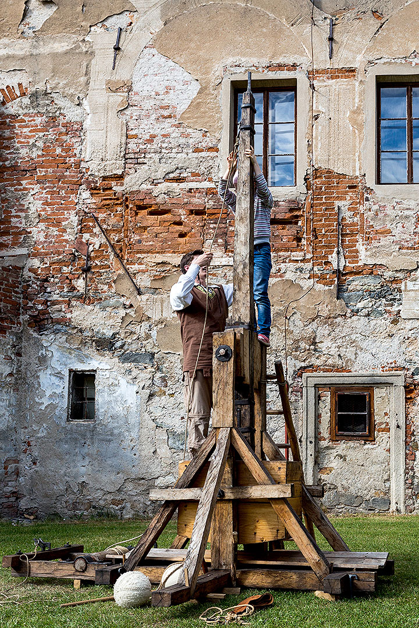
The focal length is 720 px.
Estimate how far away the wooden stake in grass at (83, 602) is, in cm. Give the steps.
Opposite edges: (59, 605), (114, 597)
True size ≈ 31.8 cm
Size in the image = sqrt((114 - 59)^2 + (605 - 597)^2) = 56 px
Depth = focal length * true size / size in the image = 720 * 31.8 / 56 = 408.9 cm
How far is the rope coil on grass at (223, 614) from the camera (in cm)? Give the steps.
Opposite edges: (202, 613), (251, 615)
True size ≈ 26.1 cm
Size in the image = sqrt((251 - 202)^2 + (615 - 613)^2) = 49 px
Depth = focal length * true size / size in the image = 720 * 26.1 / 49 = 383.5 cm
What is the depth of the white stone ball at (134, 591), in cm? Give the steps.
Opposite edges: (113, 590), (151, 590)
True size ≈ 21.4 cm
Size in the image = 151 - 113 = 38 px
Depth = focal length * true size / size in the image = 720 * 21.4 / 38 = 405.5 cm
